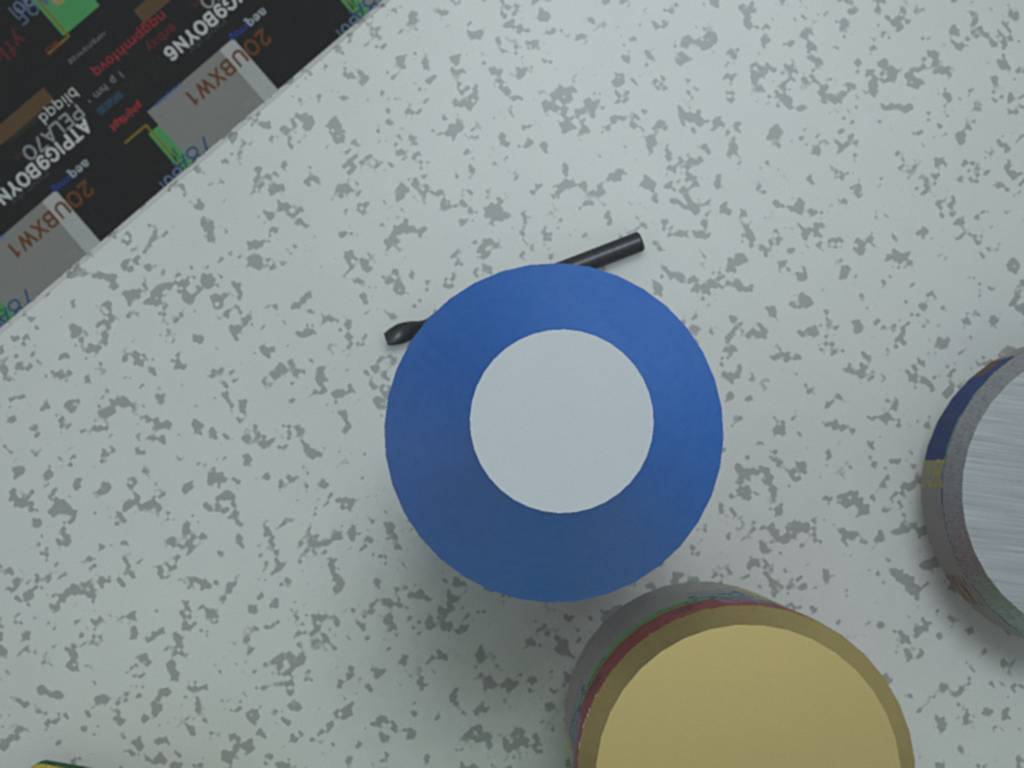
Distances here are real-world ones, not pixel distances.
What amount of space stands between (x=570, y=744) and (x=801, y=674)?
0.07 metres

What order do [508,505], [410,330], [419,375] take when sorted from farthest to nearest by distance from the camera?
1. [410,330]
2. [419,375]
3. [508,505]

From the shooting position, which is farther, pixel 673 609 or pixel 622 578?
pixel 673 609

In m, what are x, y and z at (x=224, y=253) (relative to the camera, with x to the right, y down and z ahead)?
(-0.080, -0.036, 0.527)

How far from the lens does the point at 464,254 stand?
0.53 metres

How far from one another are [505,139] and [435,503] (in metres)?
0.19

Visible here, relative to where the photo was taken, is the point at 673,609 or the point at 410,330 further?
the point at 410,330

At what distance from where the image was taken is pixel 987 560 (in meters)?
0.49

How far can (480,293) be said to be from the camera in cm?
37.0

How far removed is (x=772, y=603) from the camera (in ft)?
1.44

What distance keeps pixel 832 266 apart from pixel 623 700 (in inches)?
6.56

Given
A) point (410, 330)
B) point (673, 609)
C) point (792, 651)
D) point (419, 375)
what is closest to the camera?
point (419, 375)

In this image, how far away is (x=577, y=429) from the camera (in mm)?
310

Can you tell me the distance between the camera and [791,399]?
0.52m

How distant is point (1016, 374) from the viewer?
0.49m

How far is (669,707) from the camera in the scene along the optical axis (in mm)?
411

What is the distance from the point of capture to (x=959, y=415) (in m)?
0.49

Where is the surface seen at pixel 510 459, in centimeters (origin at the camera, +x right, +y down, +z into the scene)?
(0.0, 1.2, 31.0)

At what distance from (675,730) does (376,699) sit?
132 mm

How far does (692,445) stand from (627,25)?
0.20 meters

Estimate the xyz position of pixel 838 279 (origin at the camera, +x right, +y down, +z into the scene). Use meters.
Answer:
(0.091, -0.029, 0.526)

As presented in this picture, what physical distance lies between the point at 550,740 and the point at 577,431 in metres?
0.23
